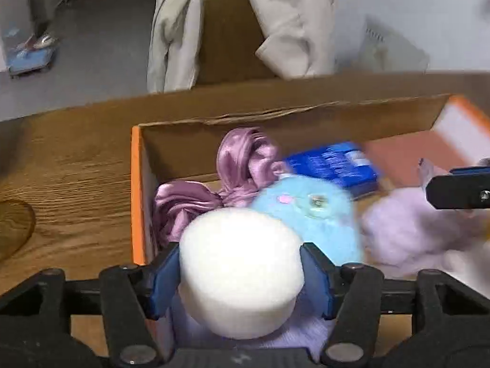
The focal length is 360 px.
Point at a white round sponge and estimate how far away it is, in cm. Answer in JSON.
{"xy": [240, 269], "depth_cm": 14.0}
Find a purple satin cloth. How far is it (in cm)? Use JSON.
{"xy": [230, 170], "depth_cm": 26.7}
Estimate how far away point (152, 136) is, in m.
0.280
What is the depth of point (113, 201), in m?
0.306
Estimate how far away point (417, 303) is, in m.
0.081
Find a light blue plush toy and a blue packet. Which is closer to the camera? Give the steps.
Light blue plush toy: at (311, 212), depth ≈ 24.0 cm
Blue packet: at (334, 165), depth ≈ 30.6 cm
Compare the depths: 24.0 < 30.6
Closer to the camera: light blue plush toy
